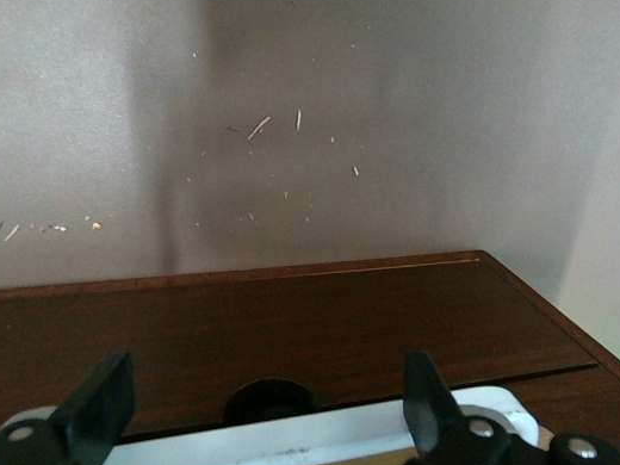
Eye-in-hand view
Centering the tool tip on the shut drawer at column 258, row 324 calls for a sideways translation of 1.0 cm to the left.
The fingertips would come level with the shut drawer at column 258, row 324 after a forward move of 8.0 cm.
